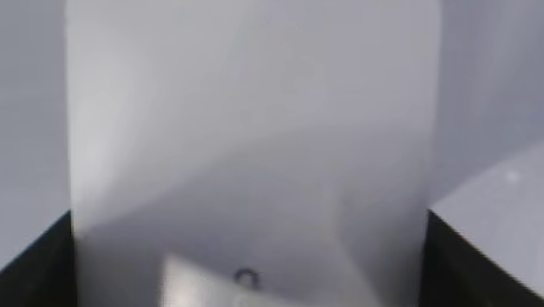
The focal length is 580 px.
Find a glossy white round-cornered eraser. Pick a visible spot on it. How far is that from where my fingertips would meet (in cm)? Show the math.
Where the fingertips would meet: at (245, 241), depth ≈ 12.1 cm
Glossy white round-cornered eraser: at (248, 118), depth ≈ 9.8 cm
Forward = object depth − fingertip depth = 9.8 − 12.1 = -2.3 cm
Right of the fingertips ≈ 0.1 cm
Down from the fingertips ≈ -2.6 cm
Straight-line distance = √(forward² + right² + down²) = √((-2.3)² + 0.1² + (-2.6)²) = 3.5 cm
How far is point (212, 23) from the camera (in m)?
0.10
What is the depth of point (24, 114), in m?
0.13
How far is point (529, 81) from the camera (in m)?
0.14
